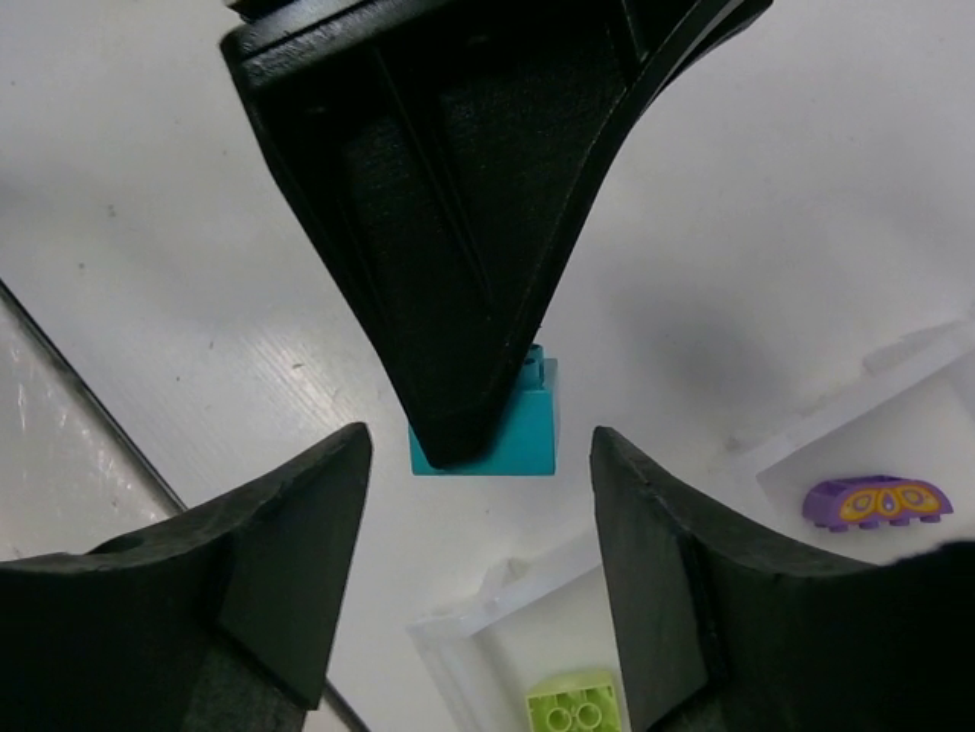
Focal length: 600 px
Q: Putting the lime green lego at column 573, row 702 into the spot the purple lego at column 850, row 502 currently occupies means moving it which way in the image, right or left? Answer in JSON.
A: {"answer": "right"}
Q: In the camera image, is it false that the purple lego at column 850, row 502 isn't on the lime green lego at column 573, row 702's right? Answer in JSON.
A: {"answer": "yes"}
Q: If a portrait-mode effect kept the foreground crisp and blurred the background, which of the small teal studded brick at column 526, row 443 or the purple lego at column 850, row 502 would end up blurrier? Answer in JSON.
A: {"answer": "the purple lego"}
